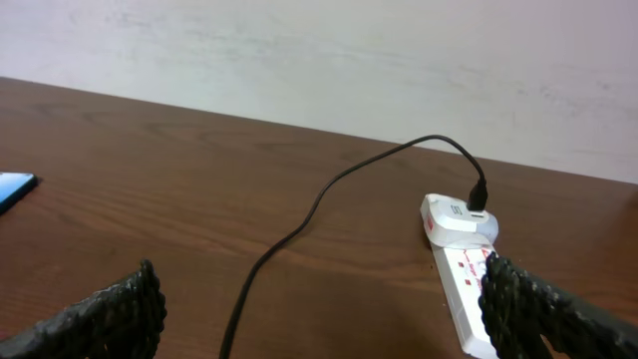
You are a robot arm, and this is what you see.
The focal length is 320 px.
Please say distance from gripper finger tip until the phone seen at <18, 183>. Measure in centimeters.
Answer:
42.7
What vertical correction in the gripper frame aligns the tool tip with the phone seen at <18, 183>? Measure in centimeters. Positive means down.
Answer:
8.4
